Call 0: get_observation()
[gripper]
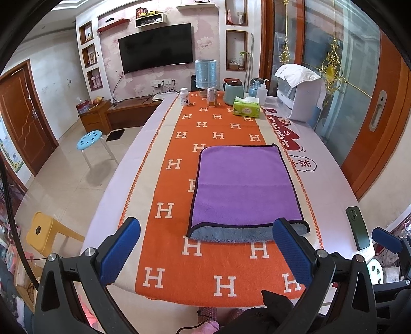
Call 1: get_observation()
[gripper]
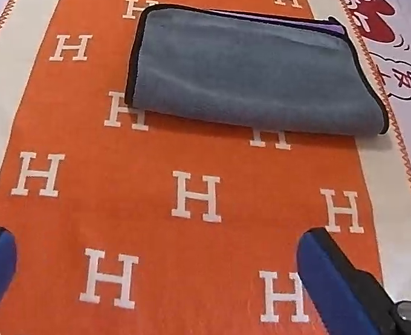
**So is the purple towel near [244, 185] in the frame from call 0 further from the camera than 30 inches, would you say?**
No.

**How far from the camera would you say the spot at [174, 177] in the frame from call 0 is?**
I'd say 18.7 inches.

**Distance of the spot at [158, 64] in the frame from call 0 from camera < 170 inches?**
Yes.

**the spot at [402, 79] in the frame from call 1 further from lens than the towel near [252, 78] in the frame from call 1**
Yes.

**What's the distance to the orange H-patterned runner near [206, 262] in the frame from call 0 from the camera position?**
That's 11.9 inches.

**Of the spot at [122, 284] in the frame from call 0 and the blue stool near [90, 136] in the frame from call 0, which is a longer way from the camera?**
The blue stool near [90, 136] in the frame from call 0 is the more distant one.

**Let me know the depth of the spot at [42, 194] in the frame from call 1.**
12.5 inches.

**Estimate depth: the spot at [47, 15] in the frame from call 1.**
I'd estimate 17.3 inches.

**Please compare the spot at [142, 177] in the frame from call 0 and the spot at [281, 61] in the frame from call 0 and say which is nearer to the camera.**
The spot at [142, 177] in the frame from call 0, it seems.

